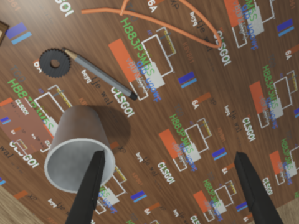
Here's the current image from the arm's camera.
Question: distance camera the card @ [23, 125]
I need it in meters. Digits only.
Answer: 0.408

Question: The pencil @ [101, 74] — depth, in meters? Digits only.
Answer: 0.389

Question: How far away from the viewer does the gear @ [54, 56] sit, in meters? Digits only.
Answer: 0.365

Question: In this image, which is closer: the spot at [34, 111] or the spot at [198, 141]?
Answer: spot at [34, 111]

Question: Calculate the distance from the pencil @ [101, 74] to the gear @ [54, 56]. I need it in meters. Digits only.
Answer: 0.065

Question: closer one? the spot at [176, 44] / the spot at [220, 115]
Answer: spot at [176, 44]

Question: Between the cup @ [77, 153] and the card @ [23, 125], how far is it, in meters? Digits only.
Answer: 0.088

Question: Checking: how far is the cup @ [77, 153] from my camera right now, in meters? Digits only.
Answer: 0.403

